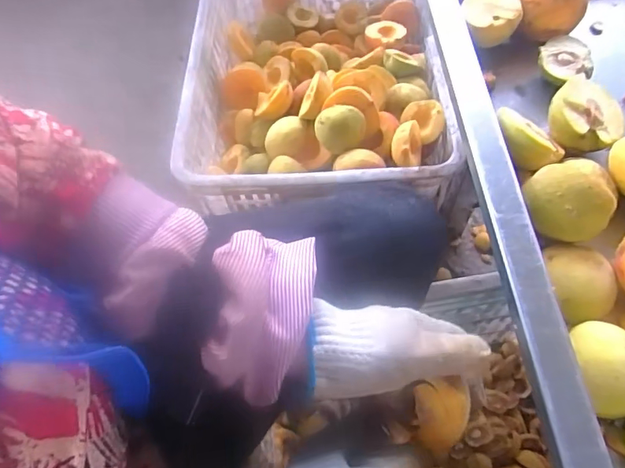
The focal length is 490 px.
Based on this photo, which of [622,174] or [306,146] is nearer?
[622,174]

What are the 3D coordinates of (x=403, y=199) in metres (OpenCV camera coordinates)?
(0.067, -0.026, 0.355)

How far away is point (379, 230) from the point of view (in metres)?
0.345

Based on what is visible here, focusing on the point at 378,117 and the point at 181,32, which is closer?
the point at 378,117

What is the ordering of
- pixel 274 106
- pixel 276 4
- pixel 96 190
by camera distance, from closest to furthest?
1. pixel 96 190
2. pixel 274 106
3. pixel 276 4

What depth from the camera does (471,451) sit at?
60.7cm

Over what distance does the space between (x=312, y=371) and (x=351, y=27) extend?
715 mm

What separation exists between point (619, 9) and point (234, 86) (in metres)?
0.520

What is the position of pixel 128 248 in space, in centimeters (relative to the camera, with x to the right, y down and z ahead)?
(-10.3, 0.8, 27.6)

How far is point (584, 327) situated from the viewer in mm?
329

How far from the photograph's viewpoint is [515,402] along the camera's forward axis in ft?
2.145

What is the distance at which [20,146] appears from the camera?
0.818 feet

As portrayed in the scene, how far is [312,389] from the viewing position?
0.927ft

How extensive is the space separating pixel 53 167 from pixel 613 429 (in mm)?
379

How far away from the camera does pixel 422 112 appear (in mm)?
605

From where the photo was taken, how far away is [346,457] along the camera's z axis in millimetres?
295

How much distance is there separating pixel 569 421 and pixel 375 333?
12.0cm

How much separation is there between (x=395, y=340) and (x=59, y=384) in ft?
0.575

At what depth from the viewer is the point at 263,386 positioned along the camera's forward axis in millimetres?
292

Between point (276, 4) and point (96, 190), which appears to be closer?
point (96, 190)

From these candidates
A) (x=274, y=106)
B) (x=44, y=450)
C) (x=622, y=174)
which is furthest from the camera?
(x=274, y=106)

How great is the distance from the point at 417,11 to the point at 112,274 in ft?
2.252

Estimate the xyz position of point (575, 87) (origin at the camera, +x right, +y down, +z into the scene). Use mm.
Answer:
(215, -120, 390)
